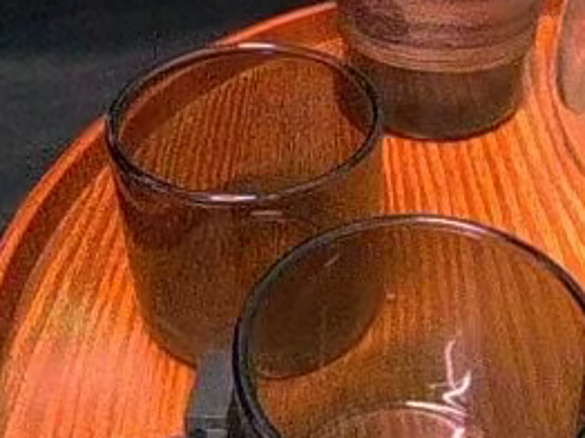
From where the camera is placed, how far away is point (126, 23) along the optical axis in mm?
389

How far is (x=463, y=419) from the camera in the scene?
0.199 m

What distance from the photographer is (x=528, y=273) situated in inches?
6.98

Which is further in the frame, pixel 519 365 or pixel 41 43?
pixel 41 43

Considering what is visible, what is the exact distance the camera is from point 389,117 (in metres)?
0.307

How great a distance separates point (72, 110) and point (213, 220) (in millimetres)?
159

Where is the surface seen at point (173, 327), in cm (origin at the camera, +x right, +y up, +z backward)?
(-2.9, -2.6, -22.6)

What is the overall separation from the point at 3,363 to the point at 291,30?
0.586 ft

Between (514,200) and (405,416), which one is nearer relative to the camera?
(405,416)

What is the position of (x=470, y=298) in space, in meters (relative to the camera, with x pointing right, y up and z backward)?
(0.038, -0.017, -0.186)

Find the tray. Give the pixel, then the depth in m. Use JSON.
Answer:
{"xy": [39, 282], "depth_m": 0.254}

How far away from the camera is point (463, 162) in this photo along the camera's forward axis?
293mm

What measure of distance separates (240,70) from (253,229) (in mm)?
62

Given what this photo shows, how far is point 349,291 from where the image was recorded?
0.188 m

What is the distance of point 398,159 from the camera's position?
0.297m

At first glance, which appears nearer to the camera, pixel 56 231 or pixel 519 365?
pixel 519 365

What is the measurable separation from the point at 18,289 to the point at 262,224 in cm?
8.5

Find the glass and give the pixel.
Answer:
(418, 349)

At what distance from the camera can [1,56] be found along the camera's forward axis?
14.59 inches
